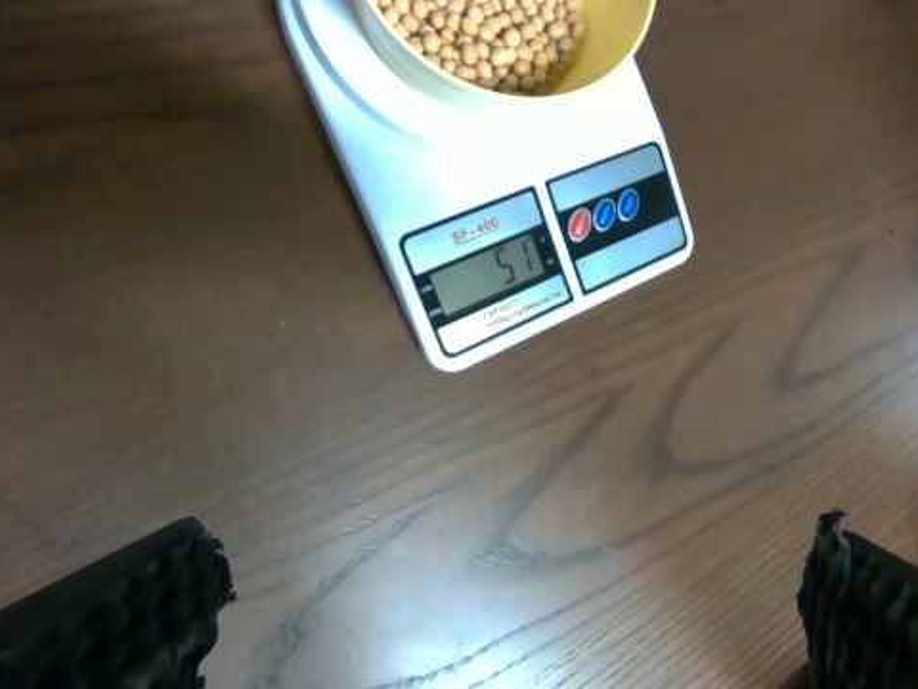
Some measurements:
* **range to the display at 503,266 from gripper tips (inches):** 7.6
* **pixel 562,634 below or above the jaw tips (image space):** below
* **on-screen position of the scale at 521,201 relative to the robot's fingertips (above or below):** above
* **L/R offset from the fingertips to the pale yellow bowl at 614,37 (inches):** 1.5 right
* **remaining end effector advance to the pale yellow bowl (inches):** 8.0
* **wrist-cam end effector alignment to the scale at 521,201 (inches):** 0.0 right, then 0.3 up
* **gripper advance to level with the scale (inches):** 8.1
